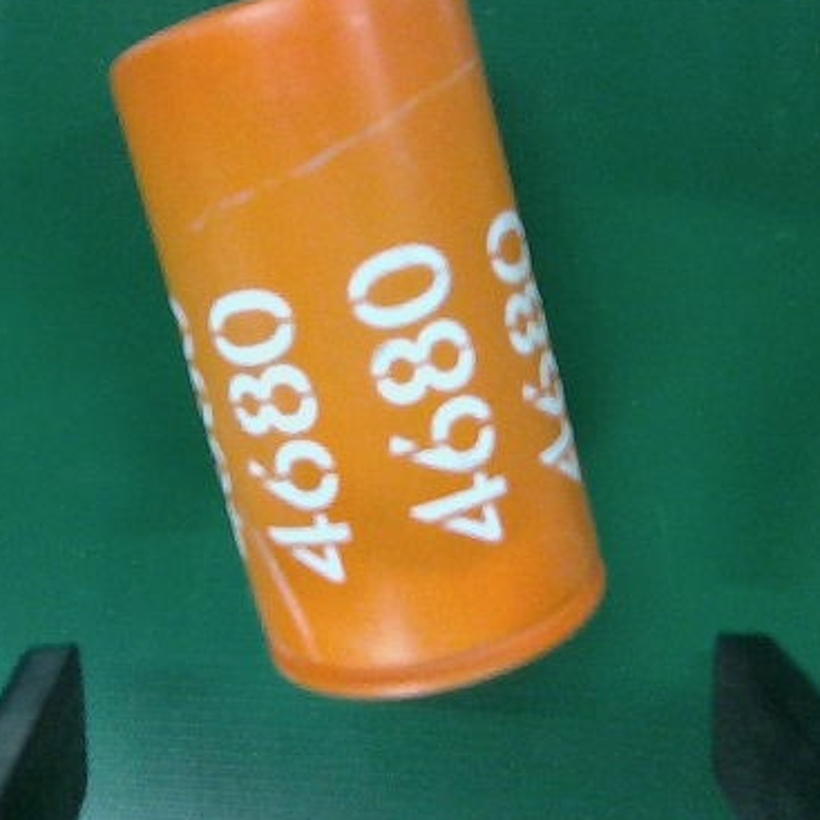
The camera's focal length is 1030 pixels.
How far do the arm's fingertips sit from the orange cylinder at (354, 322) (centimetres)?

6.9 centimetres.

